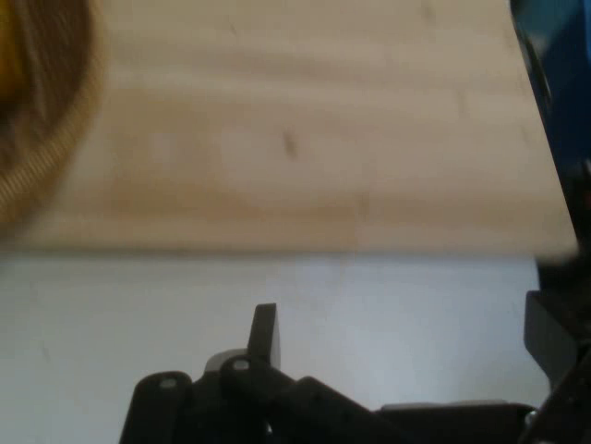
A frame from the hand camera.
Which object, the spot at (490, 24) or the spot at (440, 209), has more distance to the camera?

spot at (490, 24)

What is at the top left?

a brown woven basket

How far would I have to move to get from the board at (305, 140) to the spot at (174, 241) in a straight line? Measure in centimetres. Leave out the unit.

13.0

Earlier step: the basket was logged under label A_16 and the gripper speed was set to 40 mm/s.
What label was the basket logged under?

A_16

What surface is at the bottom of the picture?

a plain white surface

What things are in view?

A woven basket with something yellow in it, a light wooden board, a white surface, black gripper fingers, and some dark and blue things at the right edge.

